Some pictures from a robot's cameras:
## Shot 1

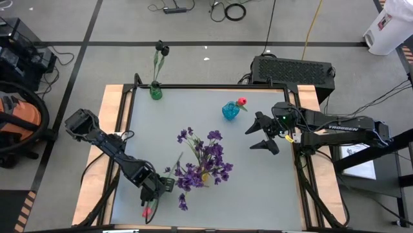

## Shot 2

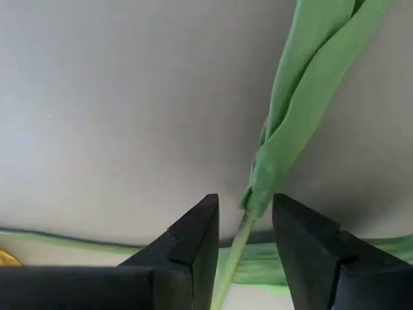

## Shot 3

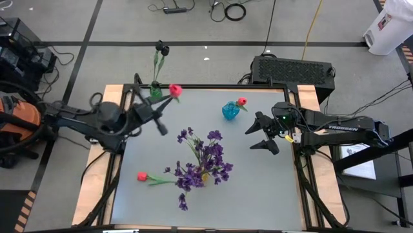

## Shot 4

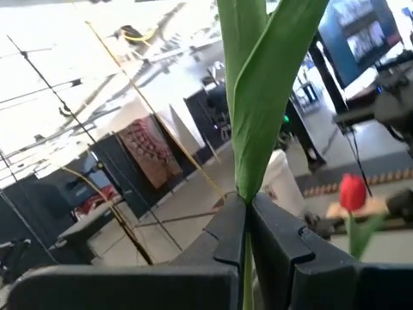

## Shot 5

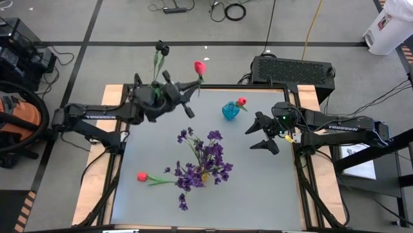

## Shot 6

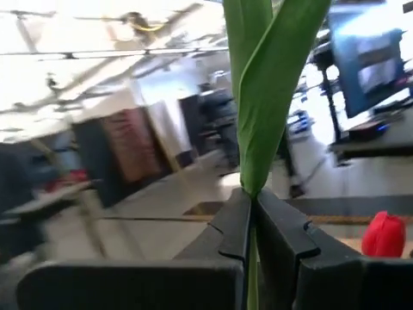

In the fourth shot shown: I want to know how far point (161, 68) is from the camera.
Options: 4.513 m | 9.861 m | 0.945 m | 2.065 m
4.513 m
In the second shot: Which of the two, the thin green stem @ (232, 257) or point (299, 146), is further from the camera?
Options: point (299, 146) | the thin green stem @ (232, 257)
the thin green stem @ (232, 257)
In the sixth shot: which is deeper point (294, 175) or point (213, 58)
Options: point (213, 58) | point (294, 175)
point (213, 58)
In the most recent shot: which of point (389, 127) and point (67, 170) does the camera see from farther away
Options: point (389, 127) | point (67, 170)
point (67, 170)
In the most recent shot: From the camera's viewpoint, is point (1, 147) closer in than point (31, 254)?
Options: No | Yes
Yes
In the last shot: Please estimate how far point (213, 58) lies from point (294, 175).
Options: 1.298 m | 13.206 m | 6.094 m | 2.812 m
2.812 m
